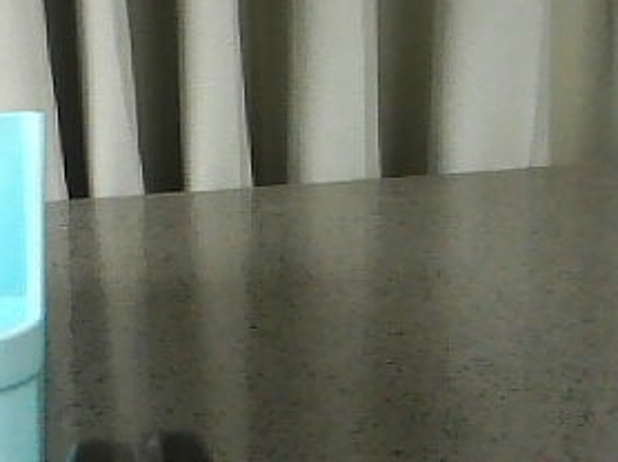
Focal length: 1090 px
For the spot at (396,76) and the spot at (616,398), which is farther from the camera? the spot at (396,76)
I need the actual distance from the spot at (496,163) to the spot at (396,76), not the on-screen one. 9.3cm
Please report the distance between the lens and the spot at (496,163). 79.7cm
